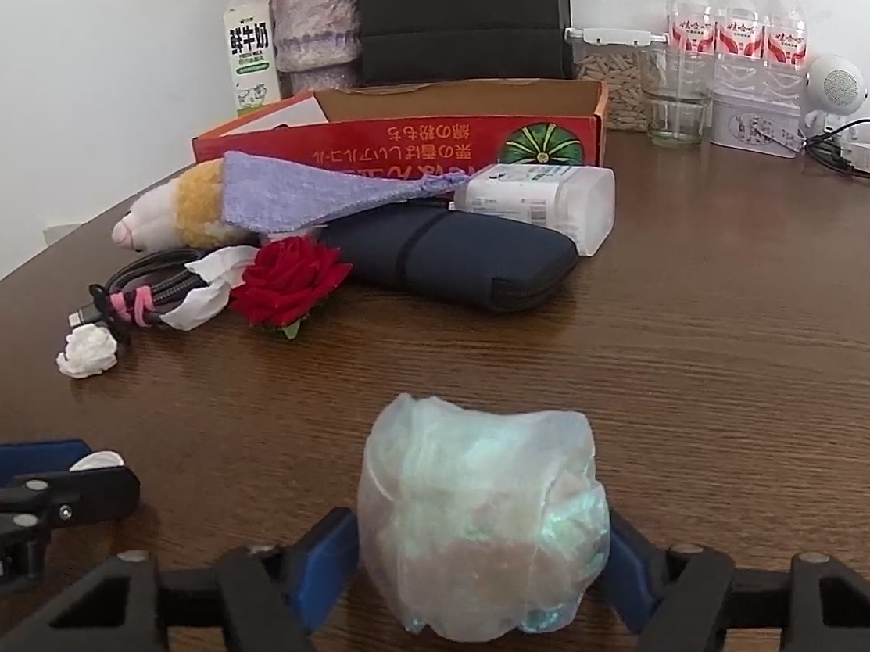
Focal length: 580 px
1. Am I right that the red fabric flower at column 288, row 274 is wider than 10 cm?
No.
2. How far is the lilac cloth pouch at column 267, row 197 from the red fabric flower at column 288, row 274 in cm?
~6.5 cm.
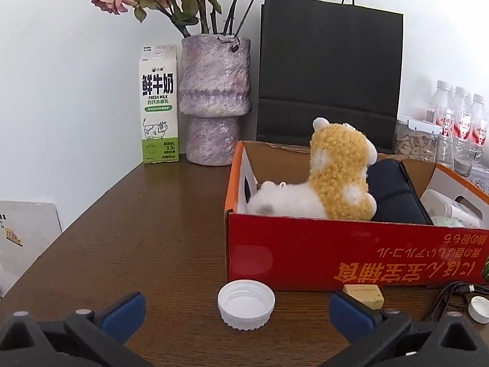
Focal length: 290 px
3. Am I right that the white bottle cap at column 245, row 301 is wider than 5 cm?
No.
4. How far is the black paper bag at column 329, row 60 from the milk carton at column 159, row 60 in cm?
~30.3 cm.
